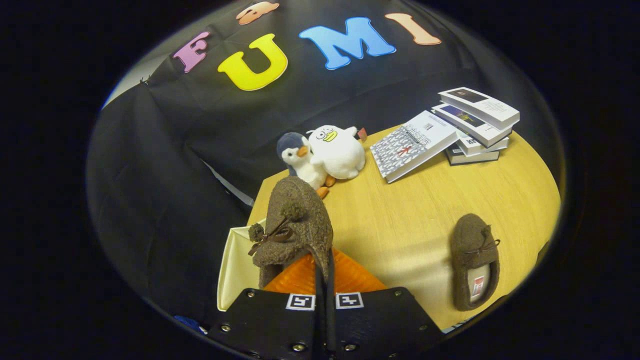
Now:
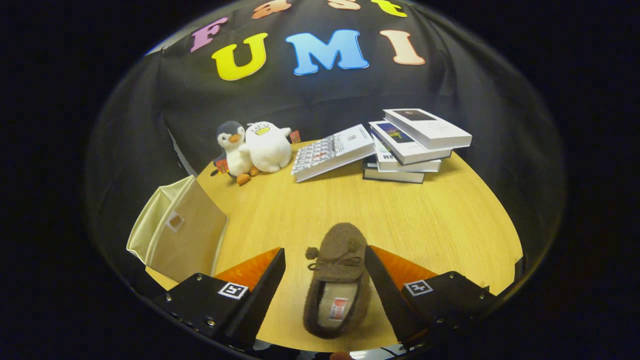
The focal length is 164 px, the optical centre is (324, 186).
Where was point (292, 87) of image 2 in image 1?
[329, 84]
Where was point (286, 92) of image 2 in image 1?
[325, 90]
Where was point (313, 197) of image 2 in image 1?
[416, 195]
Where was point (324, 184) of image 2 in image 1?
[418, 179]
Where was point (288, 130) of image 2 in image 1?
[353, 129]
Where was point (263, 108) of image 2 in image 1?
[305, 112]
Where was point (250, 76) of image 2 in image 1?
[277, 80]
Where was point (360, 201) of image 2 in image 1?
[460, 190]
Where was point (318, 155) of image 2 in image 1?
[403, 151]
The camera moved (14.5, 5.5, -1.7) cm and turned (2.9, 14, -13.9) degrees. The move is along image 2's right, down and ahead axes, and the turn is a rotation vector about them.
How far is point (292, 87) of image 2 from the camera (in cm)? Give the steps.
Match in image 1: (329, 84)
Lens distortion: too large to triangulate
Depth by eye ≈ 61.7 cm
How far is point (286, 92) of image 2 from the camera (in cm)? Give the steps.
Match in image 1: (325, 90)
Lens distortion: too large to triangulate
Depth by eye ≈ 63.3 cm
